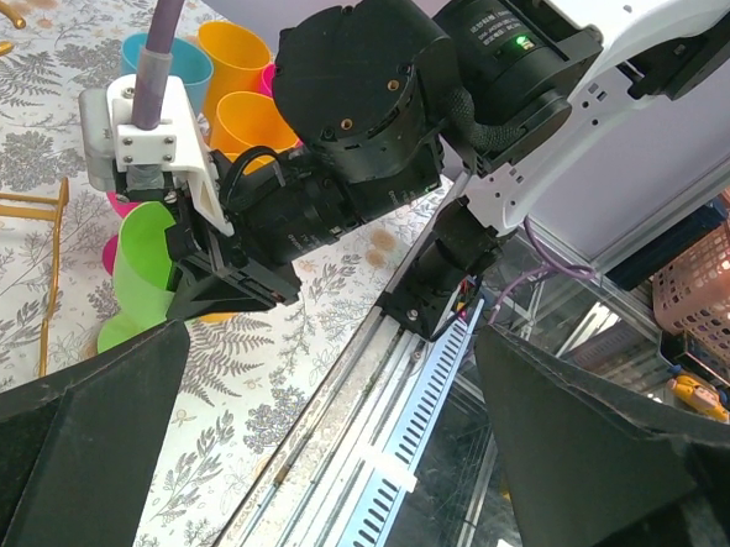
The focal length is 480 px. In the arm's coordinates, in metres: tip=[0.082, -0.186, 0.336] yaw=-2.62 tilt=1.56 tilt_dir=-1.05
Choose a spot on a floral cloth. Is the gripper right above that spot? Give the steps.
Floral cloth: pixel (256, 366)
Going straight down, the gripper lands at: (177, 532)
Gap right in the image ≈ 0.048 m
Gap up in the image ≈ 0.158 m
Image right, in the arm's axes = (cos(yaw), sin(yaw)) = (cos(-2.62), sin(-2.62)) = (-0.867, -0.498)
Image up, in the arm's axes = (-sin(yaw), cos(yaw)) = (0.498, -0.867)
Move = gap right · image right + gap up · image up = 0.048 · (-0.867, -0.498) + 0.158 · (0.498, -0.867) = (0.037, -0.161) m
Target = tip + move = (0.082, -0.186) + (0.037, -0.161) = (0.119, -0.347) m
Distance to move = √(0.037² + (-0.161)²) = 0.165 m
Lined up (within 0.02 m)? 0.165 ≥ 0.02, so no
